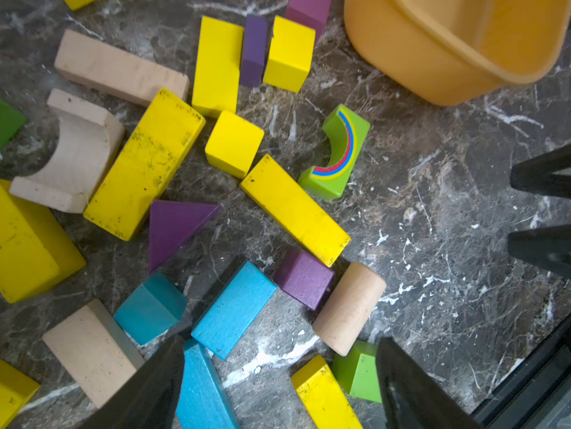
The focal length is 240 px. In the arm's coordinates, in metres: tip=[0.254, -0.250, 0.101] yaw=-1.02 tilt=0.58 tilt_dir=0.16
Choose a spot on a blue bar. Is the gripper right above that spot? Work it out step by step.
Blue bar: pixel (200, 390)
Where the gripper would land: (253, 296)
Offset right in the image ≈ -0.035 m
Offset up in the image ≈ -0.056 m
Image right, in the arm's axes = (cos(yaw), sin(yaw)) = (cos(-1.02), sin(-1.02)) = (0.523, -0.852)
Image up, in the arm's axes = (-sin(yaw), cos(yaw)) = (0.852, 0.523)
Move = offset right × image right + offset up × image up = -0.035 × (0.523, -0.852) + (-0.056) × (0.852, 0.523) = (-0.066, 0.001) m
New position = tip + move = (0.254, -0.250) + (-0.066, 0.001) = (0.188, -0.249) m
Length of the move = √((-0.066)² + 0.001²) = 0.066 m
Lined up (within 0.02 m)? 0.066 ≥ 0.02, so no
